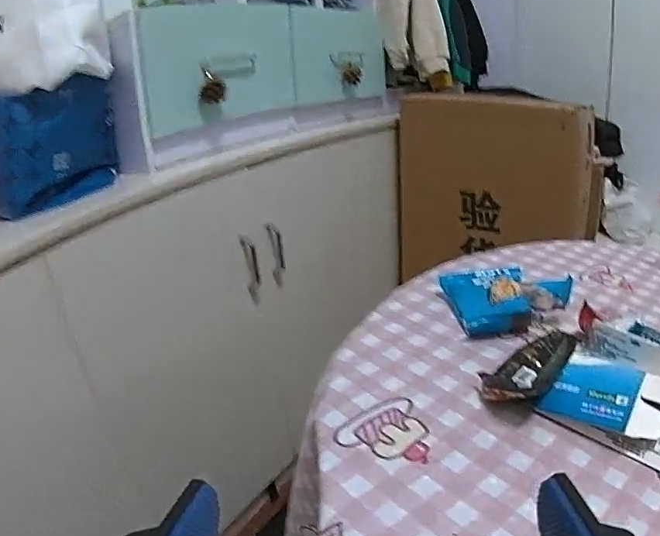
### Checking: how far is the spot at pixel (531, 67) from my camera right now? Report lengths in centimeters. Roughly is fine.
approximately 150 centimeters

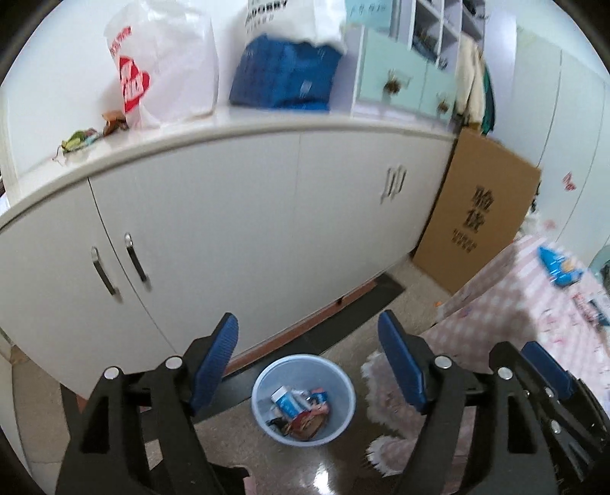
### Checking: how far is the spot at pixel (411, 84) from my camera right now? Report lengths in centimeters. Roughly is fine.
approximately 61 centimeters

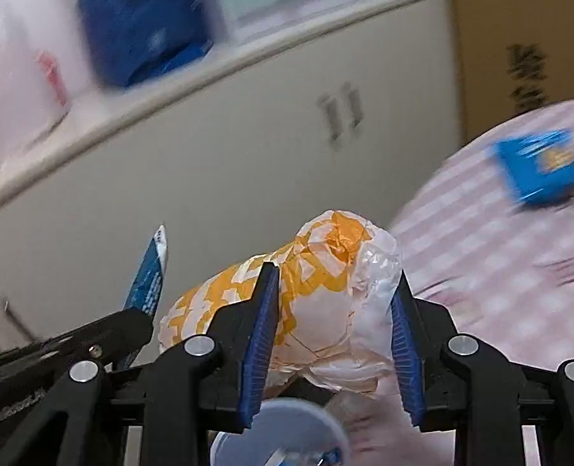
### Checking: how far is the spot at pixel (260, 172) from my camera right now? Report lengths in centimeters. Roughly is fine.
approximately 72 centimeters

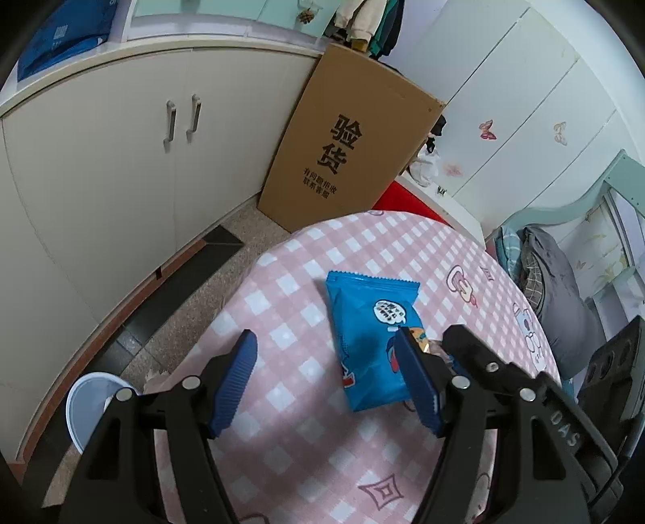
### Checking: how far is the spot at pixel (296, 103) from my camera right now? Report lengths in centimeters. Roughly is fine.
approximately 79 centimeters

